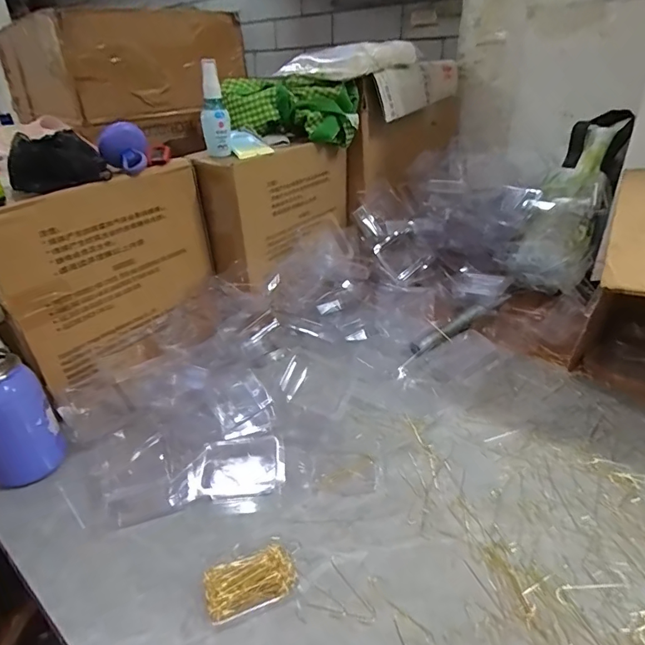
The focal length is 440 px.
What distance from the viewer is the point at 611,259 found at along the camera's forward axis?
18.81 inches

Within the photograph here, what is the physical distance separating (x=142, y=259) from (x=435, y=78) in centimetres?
65.4

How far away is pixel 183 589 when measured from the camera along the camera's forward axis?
0.380m

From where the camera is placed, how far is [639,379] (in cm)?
60.0

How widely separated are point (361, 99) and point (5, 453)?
2.318 feet

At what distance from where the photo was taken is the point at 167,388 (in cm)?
55.3

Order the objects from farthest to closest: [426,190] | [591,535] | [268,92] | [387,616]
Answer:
[426,190]
[268,92]
[591,535]
[387,616]

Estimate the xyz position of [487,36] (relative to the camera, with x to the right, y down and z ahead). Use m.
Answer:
(0.330, -0.572, 0.887)

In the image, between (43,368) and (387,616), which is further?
(43,368)

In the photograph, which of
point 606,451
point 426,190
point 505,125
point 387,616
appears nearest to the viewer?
point 387,616

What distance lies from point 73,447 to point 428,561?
0.414 meters

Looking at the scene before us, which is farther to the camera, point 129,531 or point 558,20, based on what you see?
point 558,20

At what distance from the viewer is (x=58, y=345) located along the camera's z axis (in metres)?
0.539

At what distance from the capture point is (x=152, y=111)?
780 millimetres

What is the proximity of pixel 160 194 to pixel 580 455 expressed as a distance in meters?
0.602

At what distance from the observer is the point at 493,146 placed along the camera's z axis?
97.4cm

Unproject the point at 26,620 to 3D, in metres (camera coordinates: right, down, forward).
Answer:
(-0.396, 0.399, 0.593)

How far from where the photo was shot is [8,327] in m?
0.523

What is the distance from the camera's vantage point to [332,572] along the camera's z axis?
38.3cm

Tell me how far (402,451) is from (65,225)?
46.0 centimetres

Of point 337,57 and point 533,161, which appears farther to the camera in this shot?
point 533,161

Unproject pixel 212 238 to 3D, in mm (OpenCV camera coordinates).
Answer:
(-163, -124, 656)

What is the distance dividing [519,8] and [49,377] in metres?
1.007
